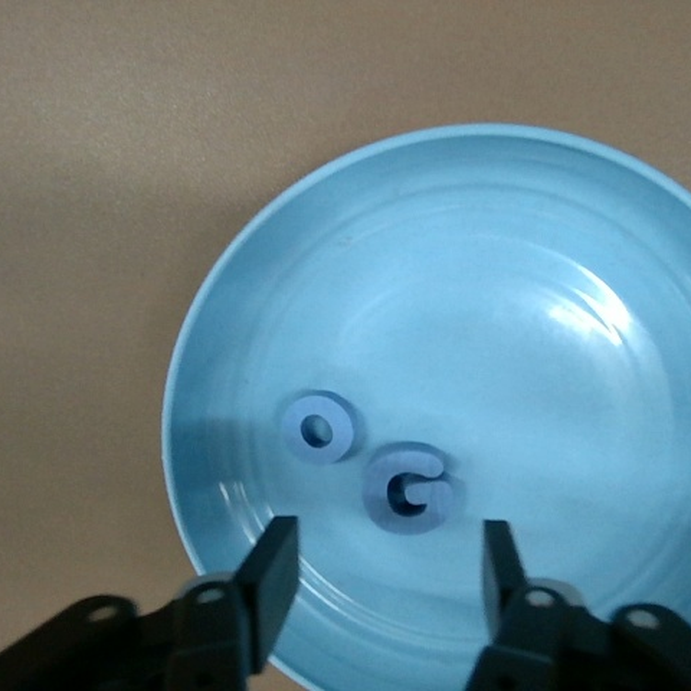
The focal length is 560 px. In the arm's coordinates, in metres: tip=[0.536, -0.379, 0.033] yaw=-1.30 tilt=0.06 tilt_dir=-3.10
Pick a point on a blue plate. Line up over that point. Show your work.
Blue plate: pixel (521, 303)
Going straight down, the gripper lands at: (396, 520)
Offset right in the image ≈ 0.043 m
Offset up in the image ≈ 0.074 m
Image right, in the arm's axes = (cos(yaw), sin(yaw)) = (cos(-1.30), sin(-1.30)) = (0.267, -0.964)
Image up, in the arm's axes = (-sin(yaw), cos(yaw)) = (0.964, 0.267)
Move = offset right · image right + offset up · image up = 0.043 · (0.267, -0.964) + 0.074 · (0.964, 0.267) = (0.083, -0.022) m
Goal = tip + move = (0.536, -0.379) + (0.083, -0.022) = (0.619, -0.401) m
Distance to move = √(0.083² + (-0.022)²) = 0.086 m
Already lined up (within 0.02 m)? 0.086 ≥ 0.02, so no
